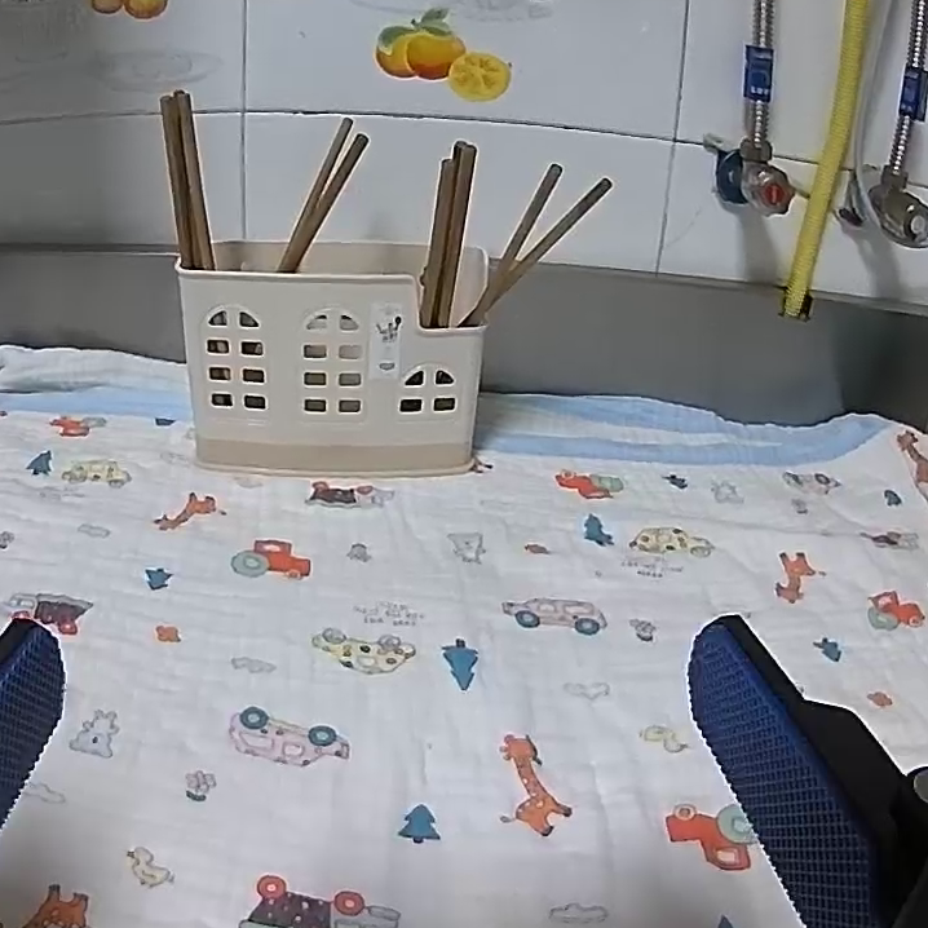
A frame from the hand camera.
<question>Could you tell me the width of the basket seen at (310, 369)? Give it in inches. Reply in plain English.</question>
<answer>Around 7.4 in, I'd say.</answer>
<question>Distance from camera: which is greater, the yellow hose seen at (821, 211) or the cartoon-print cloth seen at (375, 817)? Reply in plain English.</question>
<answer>The yellow hose lies farther out.</answer>
